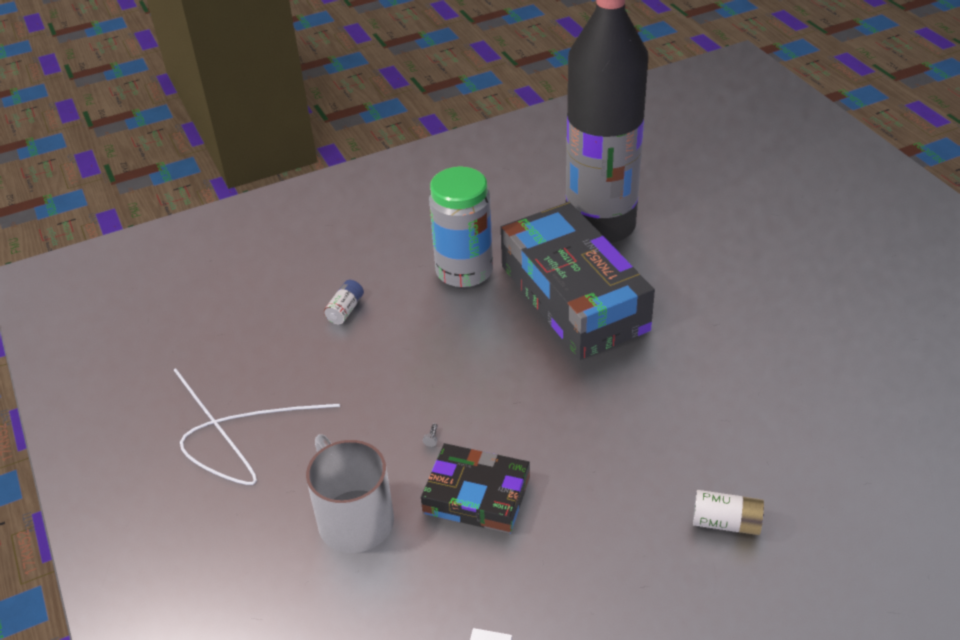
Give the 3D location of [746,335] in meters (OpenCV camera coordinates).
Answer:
(0.294, 0.017, 1.194)

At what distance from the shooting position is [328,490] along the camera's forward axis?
103.6cm

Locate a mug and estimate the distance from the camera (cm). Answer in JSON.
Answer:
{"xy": [348, 481], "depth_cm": 104.5}

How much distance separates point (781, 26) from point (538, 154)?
2.26 metres

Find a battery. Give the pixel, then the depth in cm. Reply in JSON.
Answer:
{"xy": [728, 512], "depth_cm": 98.8}

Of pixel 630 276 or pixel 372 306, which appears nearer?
pixel 630 276

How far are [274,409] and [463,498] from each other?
24.7 cm

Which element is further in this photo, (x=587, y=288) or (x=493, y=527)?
(x=587, y=288)

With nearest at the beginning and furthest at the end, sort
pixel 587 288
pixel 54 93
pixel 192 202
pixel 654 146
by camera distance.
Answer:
pixel 587 288 → pixel 654 146 → pixel 192 202 → pixel 54 93

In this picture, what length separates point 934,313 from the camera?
1.21 meters

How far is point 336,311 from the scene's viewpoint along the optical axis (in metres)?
1.22

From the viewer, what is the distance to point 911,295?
48.43 inches

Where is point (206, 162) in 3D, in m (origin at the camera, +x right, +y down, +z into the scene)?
(-0.760, -0.438, 3.009)

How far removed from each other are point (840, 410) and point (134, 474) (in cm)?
71.9

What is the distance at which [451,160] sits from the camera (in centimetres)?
145.8

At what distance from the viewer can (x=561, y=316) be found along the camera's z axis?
1.18 meters

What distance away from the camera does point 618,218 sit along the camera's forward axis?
4.250 ft

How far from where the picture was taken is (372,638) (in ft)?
3.09

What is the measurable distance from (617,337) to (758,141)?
44.2cm
